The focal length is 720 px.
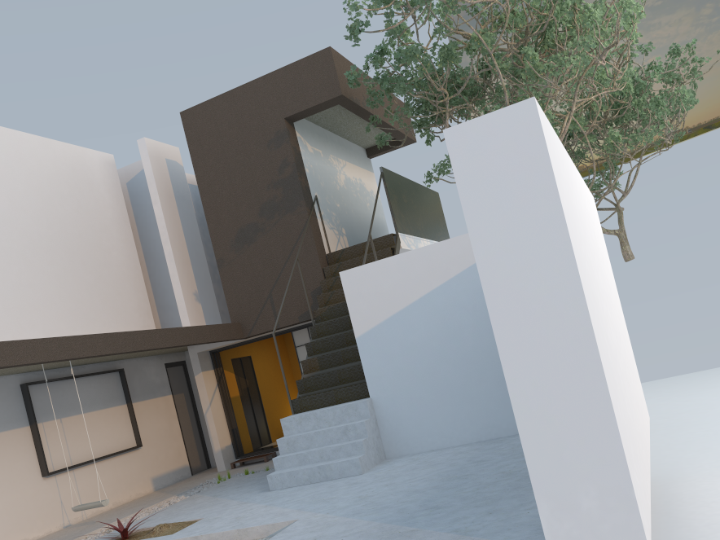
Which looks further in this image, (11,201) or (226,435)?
(226,435)

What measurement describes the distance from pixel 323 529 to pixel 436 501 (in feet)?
2.91

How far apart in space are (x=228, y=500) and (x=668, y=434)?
5786mm

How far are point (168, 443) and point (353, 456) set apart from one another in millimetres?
5377

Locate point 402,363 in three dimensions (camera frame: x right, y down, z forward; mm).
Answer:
(488, 1065, 8127)

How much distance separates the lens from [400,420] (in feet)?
26.6

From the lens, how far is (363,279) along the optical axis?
8335 millimetres

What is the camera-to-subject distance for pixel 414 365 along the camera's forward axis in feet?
26.5

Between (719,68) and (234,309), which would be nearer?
(234,309)

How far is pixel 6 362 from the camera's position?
23.4 feet

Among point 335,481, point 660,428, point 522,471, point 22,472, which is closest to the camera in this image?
point 522,471

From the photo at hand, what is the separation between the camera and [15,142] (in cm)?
1092

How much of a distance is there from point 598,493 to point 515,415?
1.83ft

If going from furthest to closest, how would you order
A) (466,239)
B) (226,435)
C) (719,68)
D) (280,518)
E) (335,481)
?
(719,68) → (226,435) → (466,239) → (335,481) → (280,518)

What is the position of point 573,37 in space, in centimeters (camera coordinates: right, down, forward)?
(258, -278, 902)

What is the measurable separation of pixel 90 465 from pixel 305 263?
14.2ft

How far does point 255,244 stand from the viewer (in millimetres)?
11315

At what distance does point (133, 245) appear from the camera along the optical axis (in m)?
12.7

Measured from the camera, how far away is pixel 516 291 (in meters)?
3.69

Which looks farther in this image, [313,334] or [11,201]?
[11,201]

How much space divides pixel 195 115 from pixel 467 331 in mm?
6257

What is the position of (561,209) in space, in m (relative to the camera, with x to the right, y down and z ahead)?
(1.00, -0.30, 3.62)

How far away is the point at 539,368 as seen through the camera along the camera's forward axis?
3.63 m
